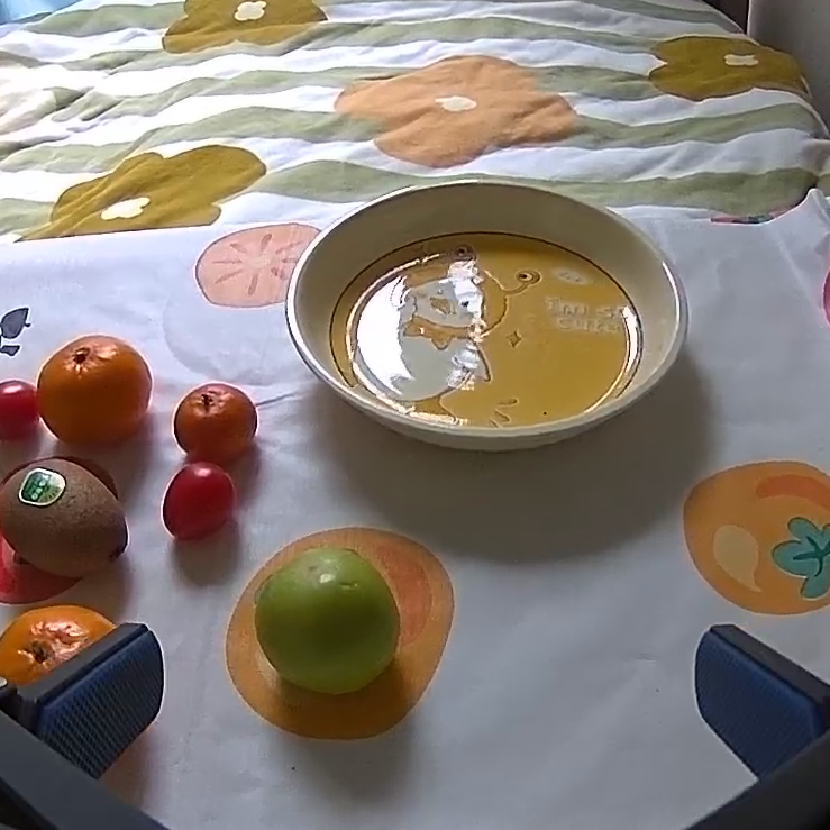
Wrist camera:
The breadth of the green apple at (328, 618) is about 0.051 meters.
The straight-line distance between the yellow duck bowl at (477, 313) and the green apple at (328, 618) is 0.210 meters.
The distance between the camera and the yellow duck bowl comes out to 0.443 meters.
